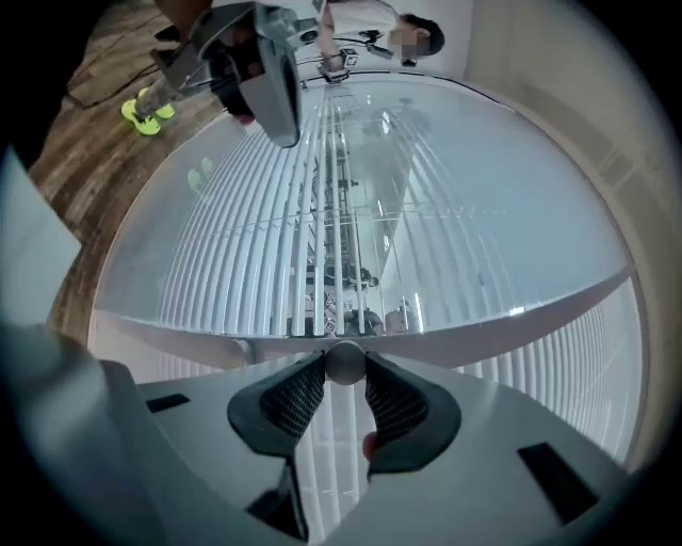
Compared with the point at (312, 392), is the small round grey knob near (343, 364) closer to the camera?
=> No.
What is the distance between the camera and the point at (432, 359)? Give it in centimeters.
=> 10.9 centimeters or so.
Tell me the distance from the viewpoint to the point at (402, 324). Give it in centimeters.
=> About 13.9 centimeters.
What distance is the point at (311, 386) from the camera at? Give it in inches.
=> Its depth is about 3.5 inches.
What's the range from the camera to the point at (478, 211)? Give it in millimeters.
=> Roughly 182 millimeters.
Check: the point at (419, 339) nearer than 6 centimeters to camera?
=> No.
